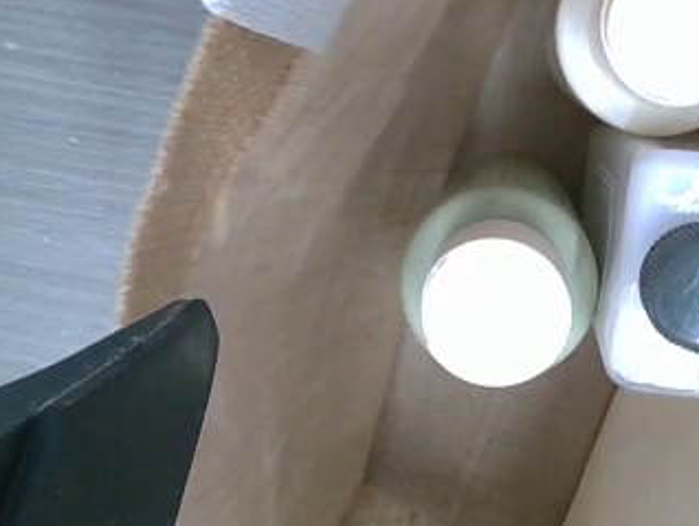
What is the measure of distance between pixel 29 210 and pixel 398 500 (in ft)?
0.772

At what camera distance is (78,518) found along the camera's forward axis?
10.8 cm

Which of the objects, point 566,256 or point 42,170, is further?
point 42,170

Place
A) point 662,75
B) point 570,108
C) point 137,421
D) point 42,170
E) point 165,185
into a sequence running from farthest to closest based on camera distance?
point 42,170 → point 570,108 → point 662,75 → point 165,185 → point 137,421

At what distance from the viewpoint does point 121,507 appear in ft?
0.394

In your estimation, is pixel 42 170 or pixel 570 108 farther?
pixel 42 170

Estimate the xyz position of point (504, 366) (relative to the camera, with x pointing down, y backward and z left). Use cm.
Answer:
(3.1, -26.1, -4.7)

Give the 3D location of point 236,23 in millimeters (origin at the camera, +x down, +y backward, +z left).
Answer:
(-46, -168, 21)

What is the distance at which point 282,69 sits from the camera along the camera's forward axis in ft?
0.621

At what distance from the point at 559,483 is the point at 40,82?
1.064 ft

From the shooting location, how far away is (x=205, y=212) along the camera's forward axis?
197 millimetres

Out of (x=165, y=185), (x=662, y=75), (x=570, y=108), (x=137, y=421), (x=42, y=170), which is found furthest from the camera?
(x=42, y=170)

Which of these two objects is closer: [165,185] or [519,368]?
[165,185]

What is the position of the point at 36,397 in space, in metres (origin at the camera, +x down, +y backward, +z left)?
(0.015, -0.106, 0.036)

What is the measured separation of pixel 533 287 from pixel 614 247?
0.028 metres

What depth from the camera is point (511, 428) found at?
0.428m

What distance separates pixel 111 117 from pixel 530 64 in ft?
0.677

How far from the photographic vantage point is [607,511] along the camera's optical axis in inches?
14.98

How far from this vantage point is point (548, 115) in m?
0.393

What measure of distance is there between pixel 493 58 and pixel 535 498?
0.718ft

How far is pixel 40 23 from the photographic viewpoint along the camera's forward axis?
436mm

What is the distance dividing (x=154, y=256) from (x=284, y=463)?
0.434ft

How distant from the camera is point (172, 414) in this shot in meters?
0.137
